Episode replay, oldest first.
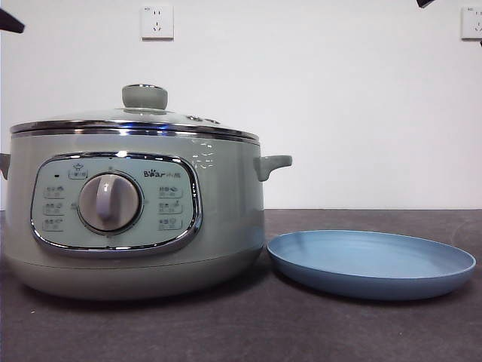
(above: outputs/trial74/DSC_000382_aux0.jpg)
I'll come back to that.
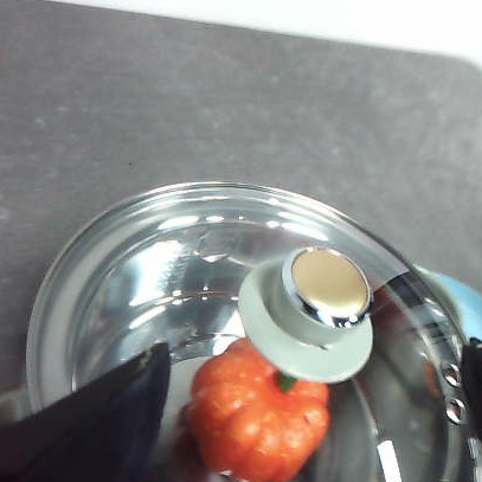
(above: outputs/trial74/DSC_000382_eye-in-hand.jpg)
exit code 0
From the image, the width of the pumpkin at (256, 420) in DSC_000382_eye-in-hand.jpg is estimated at 7.6 centimetres.
